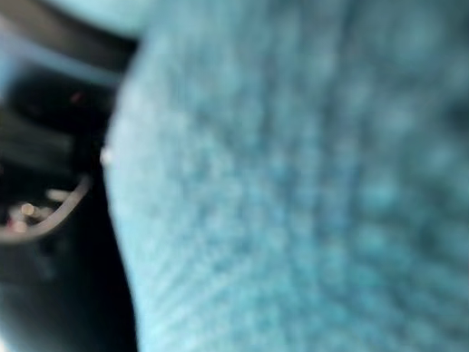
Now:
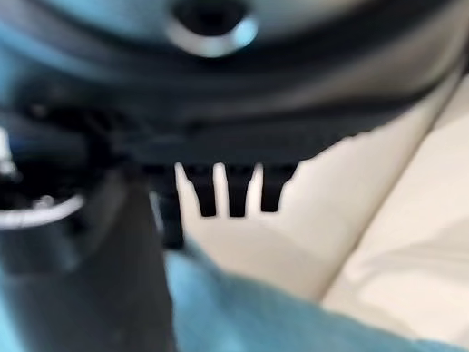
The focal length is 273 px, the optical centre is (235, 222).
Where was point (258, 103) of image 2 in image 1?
moved
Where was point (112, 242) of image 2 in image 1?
on the gripper
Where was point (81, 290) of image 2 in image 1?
on the gripper
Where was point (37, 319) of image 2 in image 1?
on the gripper
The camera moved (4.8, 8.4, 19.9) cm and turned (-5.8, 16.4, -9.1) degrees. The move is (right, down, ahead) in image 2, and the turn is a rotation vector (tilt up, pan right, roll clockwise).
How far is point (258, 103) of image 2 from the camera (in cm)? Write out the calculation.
Match in image 1: it moved, so can't triangulate
Estimated depth ≈ 5.4 cm
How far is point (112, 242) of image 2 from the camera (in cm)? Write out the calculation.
Match in image 1: it moves with the camera, so can't triangulate
Estimated depth ≈ 5.7 cm
